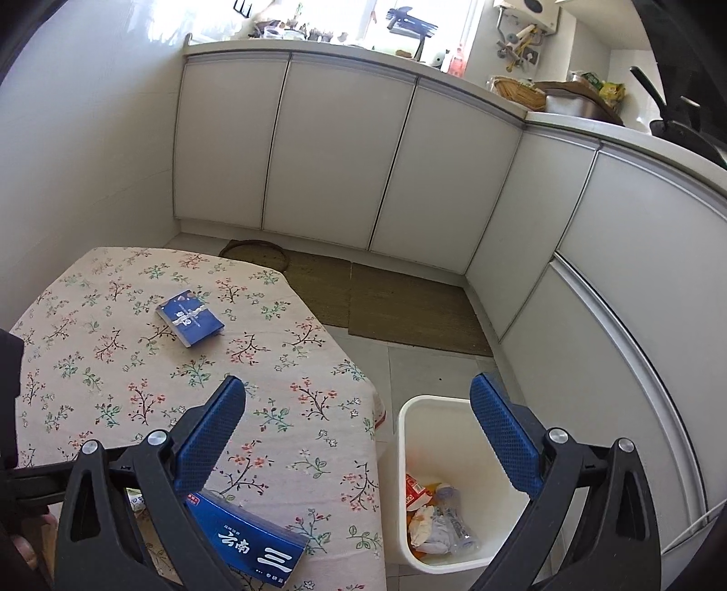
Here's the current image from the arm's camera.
how much farther is the white bin near (453,491) compared to the table near (227,363)
[A] 174 mm
[B] 123 mm
Answer:
B
Along the viewing direction, how far away is the spot at (482,411)?
[A] 185 mm
[B] 94 mm
[C] 48 mm
[D] 25 mm
Answer:
B
Who's closer to the camera, the spot at (459,277) or the spot at (510,322)?
[A] the spot at (510,322)
[B] the spot at (459,277)
Answer:
A
Camera distance of the spot at (327,292)?
[A] 1753 mm
[B] 487 mm
[C] 924 mm
[D] 257 mm
Answer:
C
Camera-wise, the spot at (403,503) or the spot at (136,231), which is closer?
[A] the spot at (403,503)
[B] the spot at (136,231)
Answer:
A
Work out how far the spot at (159,123) is from the camera's viewpoint.
[A] 622 mm
[B] 439 mm
Answer:
A
